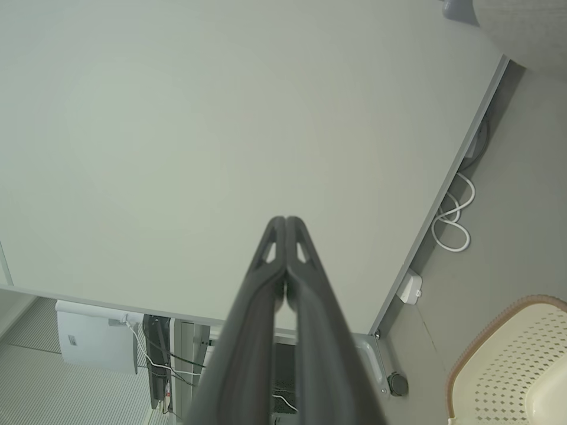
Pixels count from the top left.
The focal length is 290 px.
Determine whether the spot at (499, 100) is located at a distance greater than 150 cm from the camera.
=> No.
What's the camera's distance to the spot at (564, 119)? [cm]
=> 50.0 cm.
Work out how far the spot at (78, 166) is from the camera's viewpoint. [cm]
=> 69.0 cm.
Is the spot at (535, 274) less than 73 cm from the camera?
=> Yes.
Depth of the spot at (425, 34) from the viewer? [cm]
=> 56.3 cm.
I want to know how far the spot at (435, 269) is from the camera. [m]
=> 0.814 m.
